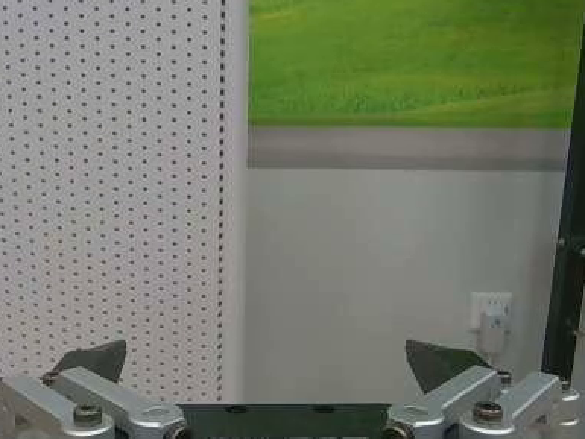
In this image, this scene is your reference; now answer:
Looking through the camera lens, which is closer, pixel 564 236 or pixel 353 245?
pixel 564 236

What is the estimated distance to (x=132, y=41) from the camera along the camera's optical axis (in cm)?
64.2

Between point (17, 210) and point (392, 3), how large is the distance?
2.640 feet

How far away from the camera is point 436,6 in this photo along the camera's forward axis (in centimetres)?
115.7

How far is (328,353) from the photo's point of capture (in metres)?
1.298

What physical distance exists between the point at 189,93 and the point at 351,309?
29.23 inches

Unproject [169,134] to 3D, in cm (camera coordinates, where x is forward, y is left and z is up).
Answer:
(66.7, 14.0, 9.6)

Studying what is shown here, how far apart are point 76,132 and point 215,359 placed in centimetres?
31.5

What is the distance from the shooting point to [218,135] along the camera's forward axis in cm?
67.3

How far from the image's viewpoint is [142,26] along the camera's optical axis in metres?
0.640

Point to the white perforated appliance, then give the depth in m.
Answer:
(6, 207), 0.672 m

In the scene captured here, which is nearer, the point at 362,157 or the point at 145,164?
the point at 145,164

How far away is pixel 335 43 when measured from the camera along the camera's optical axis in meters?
1.159

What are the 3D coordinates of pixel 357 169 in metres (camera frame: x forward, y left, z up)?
(1.216, -0.128, 0.100)

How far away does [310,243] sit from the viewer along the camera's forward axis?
1244mm

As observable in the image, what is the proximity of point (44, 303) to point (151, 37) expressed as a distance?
0.339 meters

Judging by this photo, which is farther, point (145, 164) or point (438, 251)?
point (438, 251)

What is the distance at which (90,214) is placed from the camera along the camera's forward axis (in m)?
0.680
